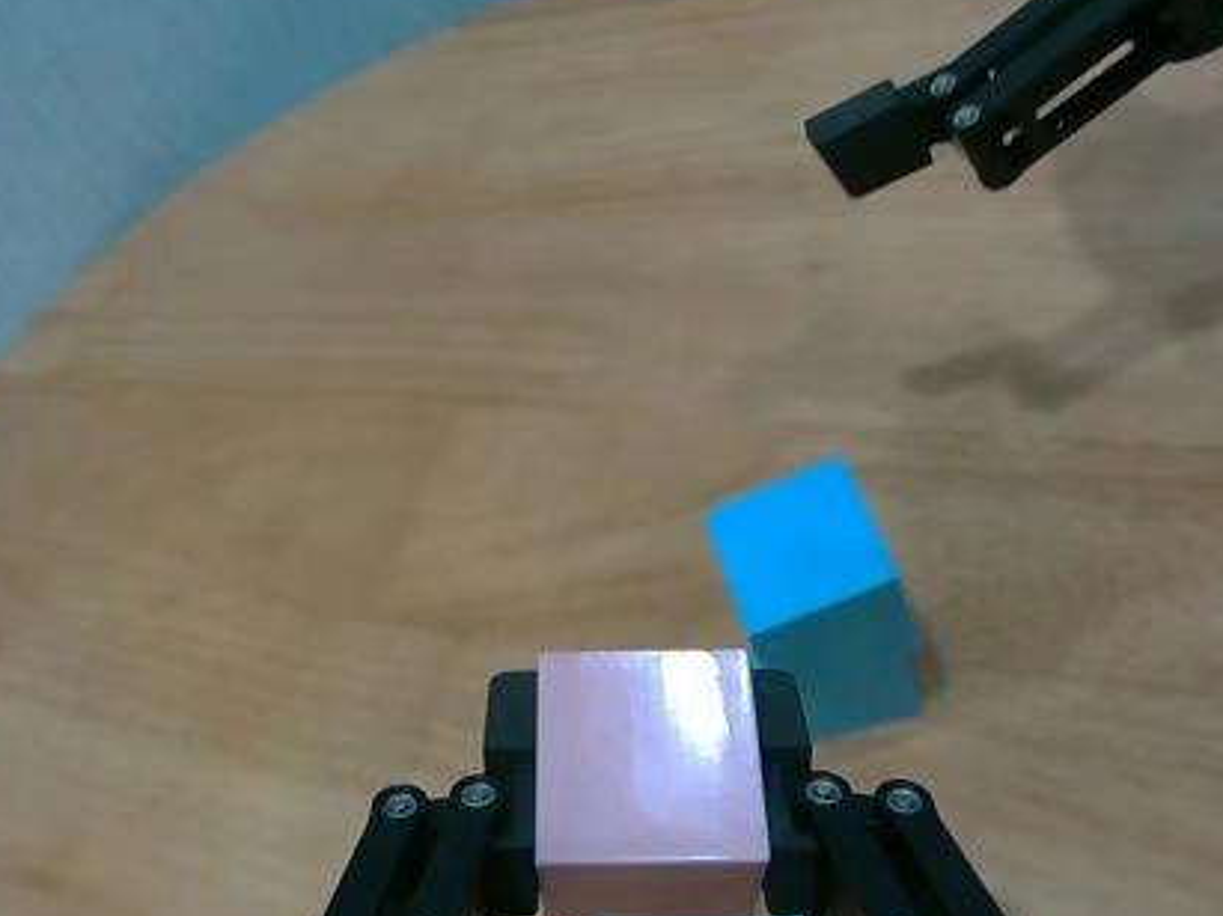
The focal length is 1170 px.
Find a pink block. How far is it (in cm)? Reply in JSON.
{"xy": [650, 792], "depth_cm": 15.1}
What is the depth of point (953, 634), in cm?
26.3
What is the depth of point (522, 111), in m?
0.449
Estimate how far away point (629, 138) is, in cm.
41.5
